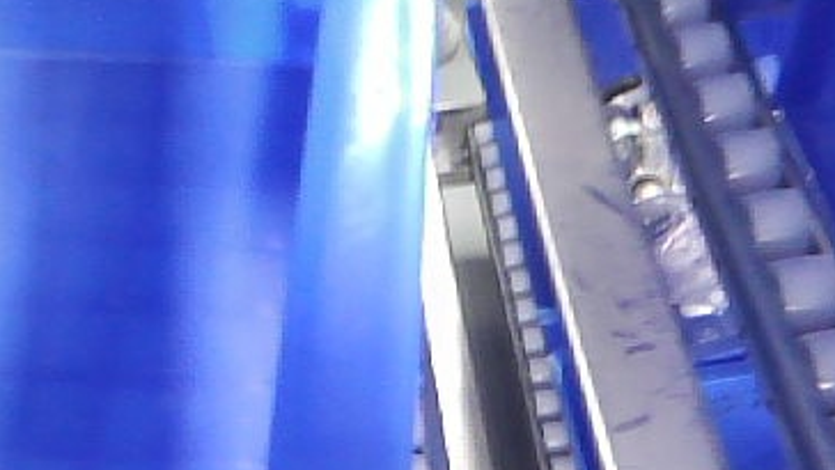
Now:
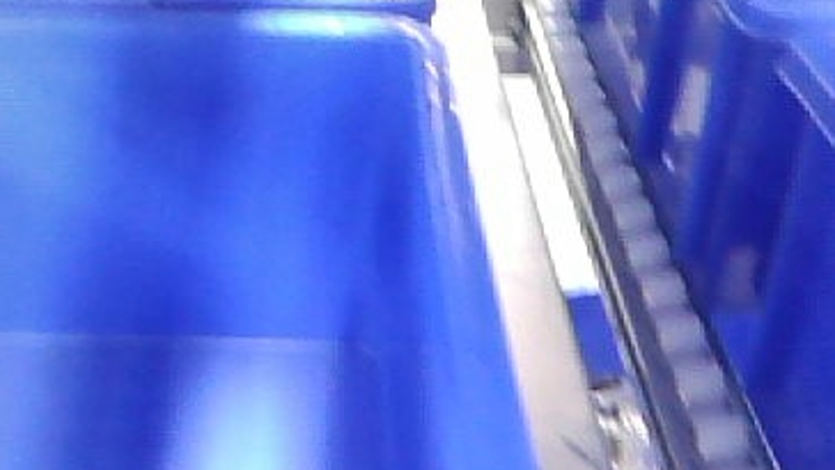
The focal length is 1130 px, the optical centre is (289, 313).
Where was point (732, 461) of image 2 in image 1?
[765, 184]
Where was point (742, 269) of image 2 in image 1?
out of view
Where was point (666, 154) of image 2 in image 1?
out of view
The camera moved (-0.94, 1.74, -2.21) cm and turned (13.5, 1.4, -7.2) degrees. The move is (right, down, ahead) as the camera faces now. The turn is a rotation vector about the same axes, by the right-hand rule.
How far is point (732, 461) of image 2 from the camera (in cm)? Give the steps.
Match in image 1: (765, 184)
Lens distortion: small
Without the rotation = (765, 184) rotated by (-13.5, -1.4, 7.2) degrees = (732, 510)
Shift in y = 510 - 461 = 49 px
Pixels from centre = 510 - 313 = 197 px
Depth = (focal length * move down - pixels from centre * move ahead) / shift = (1130 * 1.74 - 197 * (-2.21)) / 49 = (1966.2 - (-435.37)) / 49 = 2401.57 / 49 = 49.0 cm
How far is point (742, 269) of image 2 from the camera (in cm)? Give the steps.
Match in image 1: out of view, so can't triangulate
Depth: about 53.3 cm
